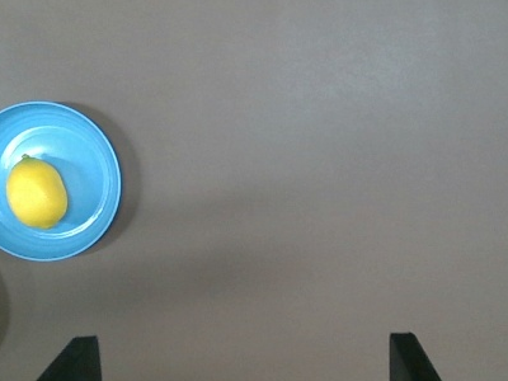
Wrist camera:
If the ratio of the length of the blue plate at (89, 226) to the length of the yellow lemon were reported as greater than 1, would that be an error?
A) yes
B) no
B) no
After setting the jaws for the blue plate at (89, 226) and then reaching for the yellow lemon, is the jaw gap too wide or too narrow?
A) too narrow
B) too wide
B) too wide
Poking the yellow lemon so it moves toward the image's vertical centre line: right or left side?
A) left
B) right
A) left
